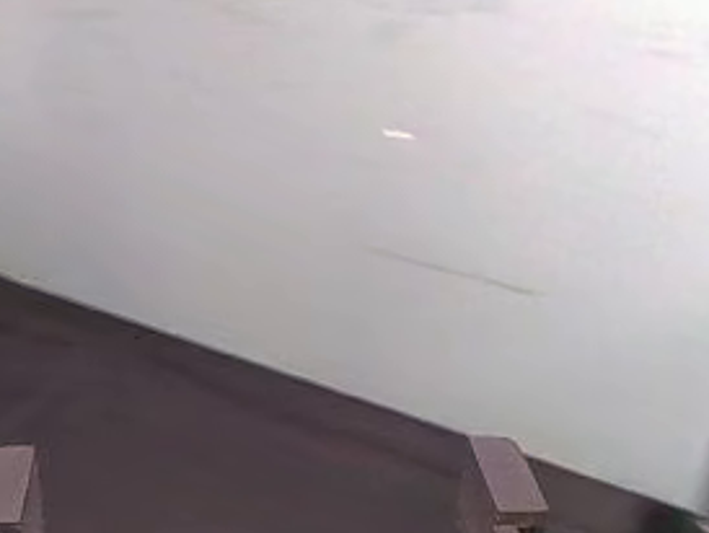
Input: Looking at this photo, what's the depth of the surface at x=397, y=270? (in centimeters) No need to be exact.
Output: 75 centimeters
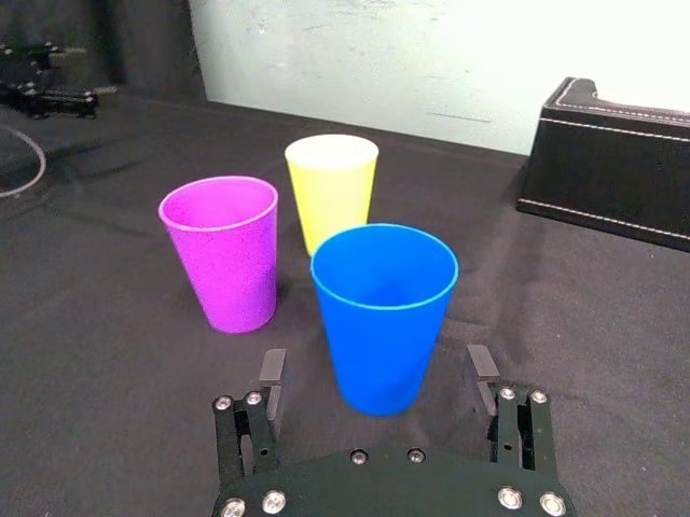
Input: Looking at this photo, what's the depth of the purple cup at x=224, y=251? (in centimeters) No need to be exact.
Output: 22 centimeters
